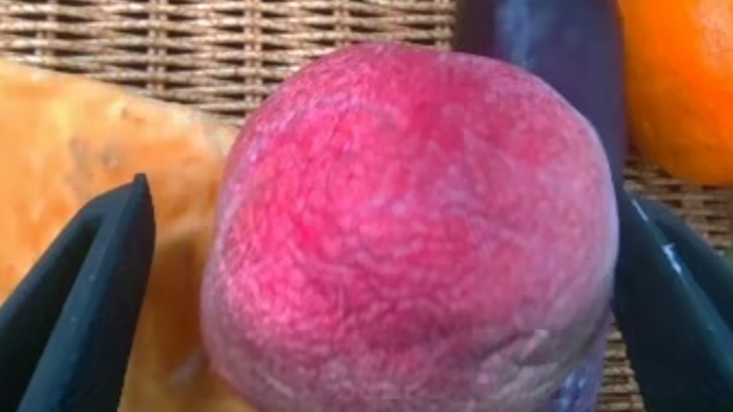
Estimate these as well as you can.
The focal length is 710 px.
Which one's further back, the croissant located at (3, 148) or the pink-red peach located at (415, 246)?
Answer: The croissant
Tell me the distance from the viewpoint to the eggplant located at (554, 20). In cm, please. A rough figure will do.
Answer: 18 cm
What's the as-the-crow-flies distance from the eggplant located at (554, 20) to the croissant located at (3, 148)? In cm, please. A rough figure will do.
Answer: 13 cm
